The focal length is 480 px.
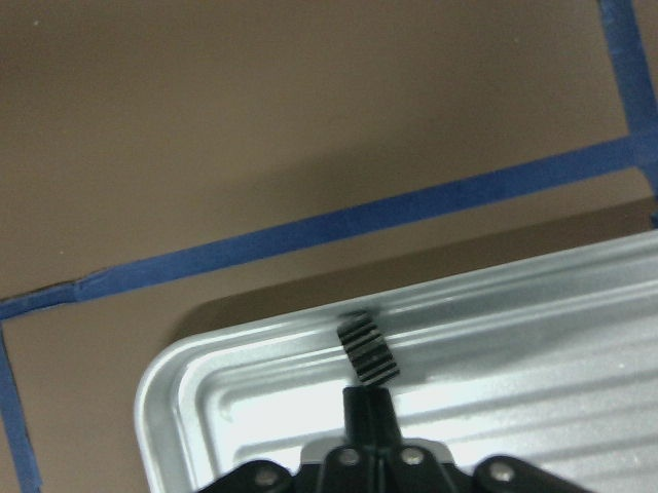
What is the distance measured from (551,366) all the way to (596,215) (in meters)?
0.050

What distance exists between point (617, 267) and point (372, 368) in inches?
3.24

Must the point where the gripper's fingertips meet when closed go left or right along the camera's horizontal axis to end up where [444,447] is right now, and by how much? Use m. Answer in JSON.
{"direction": "right", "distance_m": 0.025}

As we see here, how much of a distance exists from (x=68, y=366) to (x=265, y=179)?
10.3cm

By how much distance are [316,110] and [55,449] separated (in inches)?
6.33

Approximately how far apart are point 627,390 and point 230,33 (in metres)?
0.176

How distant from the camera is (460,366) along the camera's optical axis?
0.515 feet

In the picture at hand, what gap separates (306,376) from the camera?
16.5 centimetres

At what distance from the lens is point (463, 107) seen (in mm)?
156

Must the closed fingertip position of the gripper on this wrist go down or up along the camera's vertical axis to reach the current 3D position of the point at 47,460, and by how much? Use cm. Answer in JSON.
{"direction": "down", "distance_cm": 2.5}

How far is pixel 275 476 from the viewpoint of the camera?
0.344ft

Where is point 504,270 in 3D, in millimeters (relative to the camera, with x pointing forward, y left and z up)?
(150, -54, -8)

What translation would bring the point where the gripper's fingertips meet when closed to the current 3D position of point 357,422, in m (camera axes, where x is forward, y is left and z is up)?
(-0.026, 0.004, 0.008)

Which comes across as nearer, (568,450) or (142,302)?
(568,450)

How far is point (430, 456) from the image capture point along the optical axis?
0.374ft

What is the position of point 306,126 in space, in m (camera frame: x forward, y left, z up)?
(0.164, 0.008, 0.041)

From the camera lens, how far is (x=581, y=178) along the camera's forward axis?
0.495 ft

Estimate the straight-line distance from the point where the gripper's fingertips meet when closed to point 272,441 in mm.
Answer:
35

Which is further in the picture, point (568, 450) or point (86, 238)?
point (86, 238)

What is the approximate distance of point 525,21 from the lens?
0.152 meters

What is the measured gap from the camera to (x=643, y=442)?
0.149 meters

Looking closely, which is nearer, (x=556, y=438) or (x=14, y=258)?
(x=556, y=438)

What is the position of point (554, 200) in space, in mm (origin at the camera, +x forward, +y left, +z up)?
(152, -71, 15)

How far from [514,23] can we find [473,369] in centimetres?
11.2

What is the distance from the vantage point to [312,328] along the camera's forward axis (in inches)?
6.35
